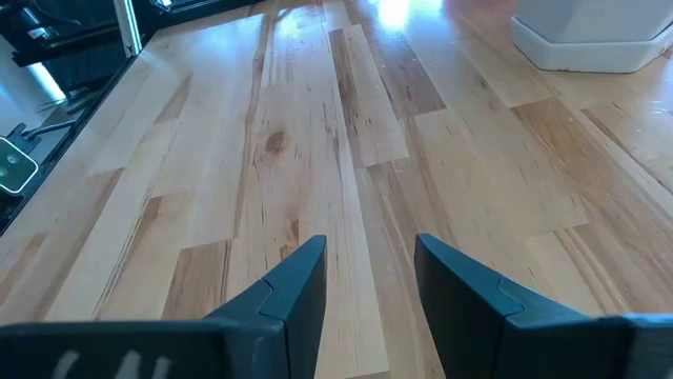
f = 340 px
Of the spot at pixel (x=304, y=280) and the spot at pixel (x=597, y=312), which is a longer way from the camera? -> The spot at pixel (x=597, y=312)
Out of the spot at pixel (x=533, y=15) and the spot at pixel (x=243, y=105), which one is the farther away? -> The spot at pixel (x=243, y=105)
Quick one: depth of the spot at pixel (x=61, y=213)? -> 29.9 centimeters
